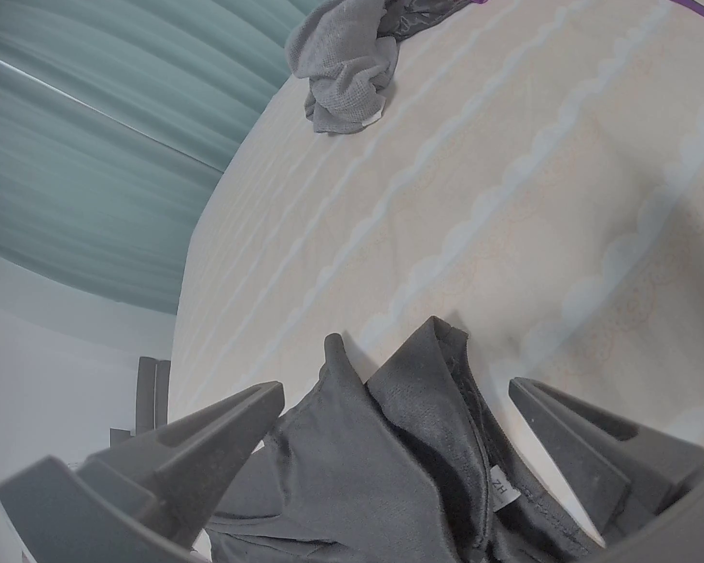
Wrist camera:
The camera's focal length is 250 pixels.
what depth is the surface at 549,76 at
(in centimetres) Approximately 10.8 cm
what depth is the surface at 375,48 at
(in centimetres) Approximately 25.2 cm
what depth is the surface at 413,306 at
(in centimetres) Approximately 15.6 cm
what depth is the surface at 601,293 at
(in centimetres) Approximately 8.0 cm
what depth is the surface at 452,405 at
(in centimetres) Approximately 11.7 cm
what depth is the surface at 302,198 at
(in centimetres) Approximately 31.7 cm
